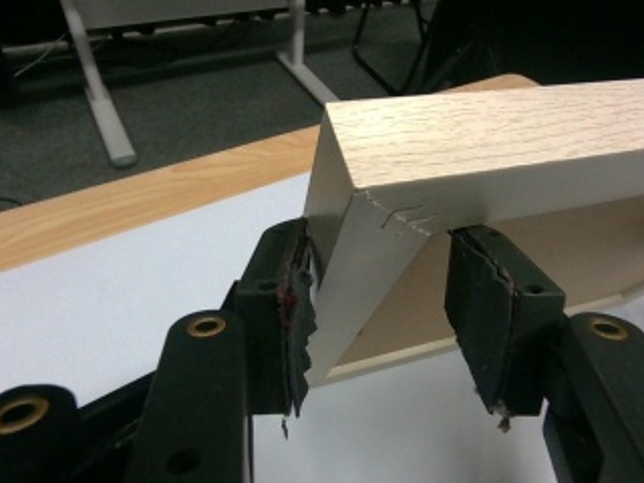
[request] Would you say the spot at pixel <520, 41> lies more than 2000 mm from where the camera is? (Y/N)
[reply] N
[request] what depth is the spot at pixel <278, 262> at
[reply] 86 mm
[request] Figure out whether the spot at pixel <202, 220> or the spot at pixel <628, 335> is nearer the camera.
[reply] The spot at pixel <628, 335>
[request] distance camera the spot at pixel <278, 143>
[reply] 437 mm
[request] What's the depth of the spot at pixel <292, 455> in this frame?
[reply] 222 mm
[request] Could you estimate how far the spot at pixel <504, 139> is from the camera?
[reply] 86 mm
[request] Calculate the distance from the spot at pixel <628, 335> to the spot at pixel <278, 262>.
[reply] 60 mm
